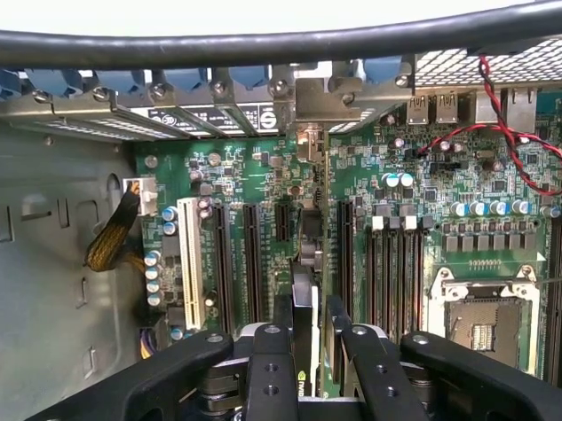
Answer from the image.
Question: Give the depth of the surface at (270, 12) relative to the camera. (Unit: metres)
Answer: Maybe 0.074 metres.

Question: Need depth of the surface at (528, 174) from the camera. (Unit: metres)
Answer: Looks like 0.227 metres.

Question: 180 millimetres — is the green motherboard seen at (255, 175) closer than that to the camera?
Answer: no

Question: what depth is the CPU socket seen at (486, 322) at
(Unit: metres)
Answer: Roughly 0.236 metres from the viewpoint.

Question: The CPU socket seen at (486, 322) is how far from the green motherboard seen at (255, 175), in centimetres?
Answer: ~18.7 centimetres

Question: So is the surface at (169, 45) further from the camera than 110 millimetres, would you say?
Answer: no

